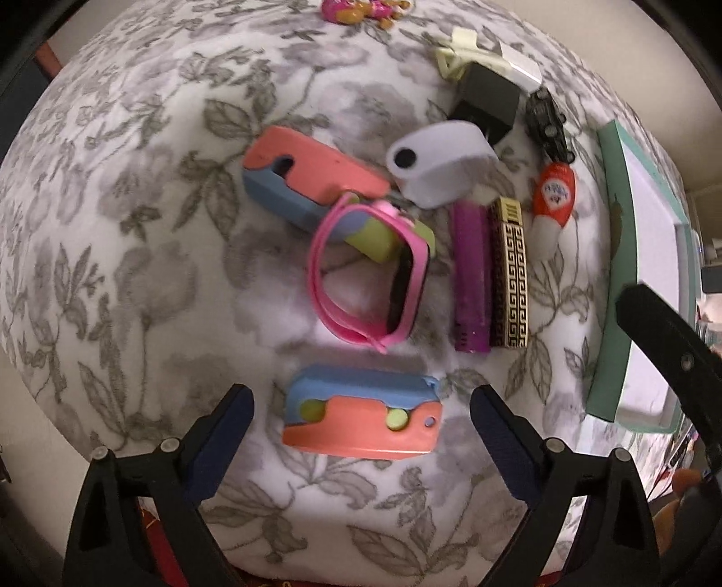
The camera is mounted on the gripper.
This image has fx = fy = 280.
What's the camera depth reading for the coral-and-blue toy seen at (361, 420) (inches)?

It's 4.4 inches away.

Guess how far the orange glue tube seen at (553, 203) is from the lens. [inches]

Close to 5.1 inches.

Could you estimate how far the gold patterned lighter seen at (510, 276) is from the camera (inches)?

That's 4.8 inches.

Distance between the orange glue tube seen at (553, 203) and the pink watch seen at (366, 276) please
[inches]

I'd say 4.9 inches.

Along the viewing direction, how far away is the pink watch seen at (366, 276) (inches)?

Maybe 5.3 inches.

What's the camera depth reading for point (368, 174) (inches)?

Around 4.5 inches.

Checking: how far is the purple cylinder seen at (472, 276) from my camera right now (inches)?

5.1 inches, roughly.

